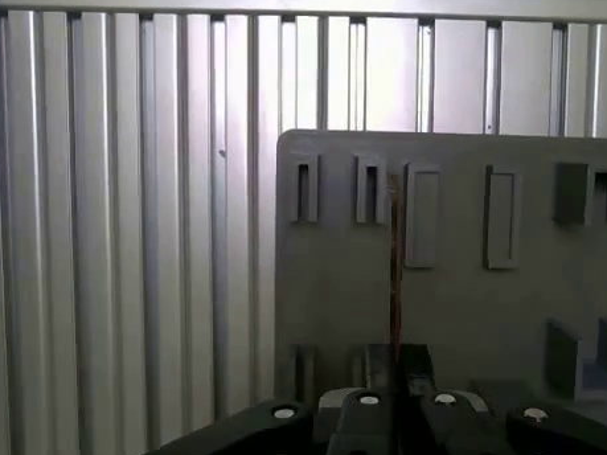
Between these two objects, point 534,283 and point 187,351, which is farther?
point 187,351

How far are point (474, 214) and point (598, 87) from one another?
0.106 meters

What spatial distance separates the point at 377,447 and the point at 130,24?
275 mm

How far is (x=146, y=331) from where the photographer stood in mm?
317

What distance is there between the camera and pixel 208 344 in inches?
12.39

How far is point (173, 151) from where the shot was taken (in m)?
0.303

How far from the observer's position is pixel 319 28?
11.45 inches

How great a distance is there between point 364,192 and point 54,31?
19.4 centimetres

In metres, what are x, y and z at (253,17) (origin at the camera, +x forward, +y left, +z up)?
(0.293, 0.028, 0.119)

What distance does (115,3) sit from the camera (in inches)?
11.56

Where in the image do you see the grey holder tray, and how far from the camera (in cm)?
(456,316), 29.9 cm

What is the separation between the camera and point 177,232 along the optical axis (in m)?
0.308

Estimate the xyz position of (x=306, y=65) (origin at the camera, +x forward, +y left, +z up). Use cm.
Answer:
(29.3, -0.2, 9.2)

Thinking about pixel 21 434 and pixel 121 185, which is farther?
pixel 21 434

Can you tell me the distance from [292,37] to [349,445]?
9.69 inches

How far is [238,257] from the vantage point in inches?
12.13

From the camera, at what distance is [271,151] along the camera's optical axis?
11.82 inches
